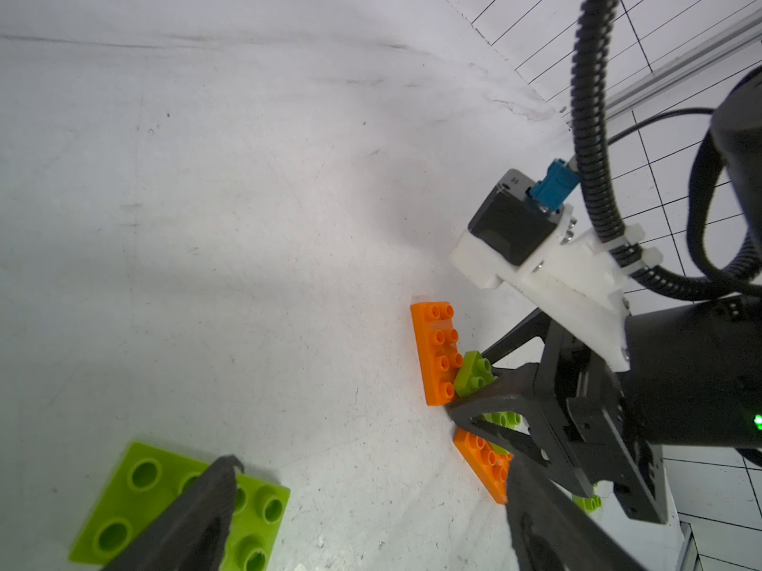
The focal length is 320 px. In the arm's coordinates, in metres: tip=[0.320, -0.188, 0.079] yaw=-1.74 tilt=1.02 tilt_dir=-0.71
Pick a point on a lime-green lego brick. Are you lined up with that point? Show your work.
Lime-green lego brick: at (154, 474)
Going straight down, the gripper lands at: (264, 448)
Offset right in the picture ≈ -0.043 m
Offset up in the picture ≈ -0.003 m
Picture right, in the arm's axes = (cos(yaw), sin(yaw)) = (cos(-1.74), sin(-1.74)) = (-0.168, -0.986)
Picture up, in the arm's axes = (-sin(yaw), cos(yaw)) = (0.986, -0.168)
Move = offset right × picture right + offset up × picture up = -0.043 × (-0.168, -0.986) + (-0.003) × (0.986, -0.168) = (0.004, 0.043) m
New position = tip + move = (0.320, -0.188) + (0.004, 0.043) = (0.324, -0.145) m
Length of the move = √(0.004² + 0.043²) = 0.043 m
Lined up (within 0.02 m)? 0.043 ≥ 0.02, so no
